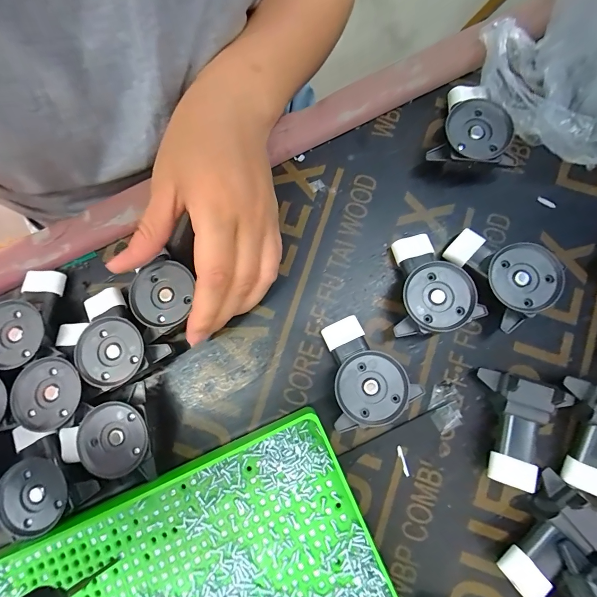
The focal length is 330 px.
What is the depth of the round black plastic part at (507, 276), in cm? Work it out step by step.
Opposite edges: (466, 228), (537, 314)
True size ≈ 7.3 cm
Apparent size = √((537 − 466)² + (314 − 228)²) = 112 px
Depth = focal length × true size / apparent size = 330 × 7.3 / 112 = 21.5 cm
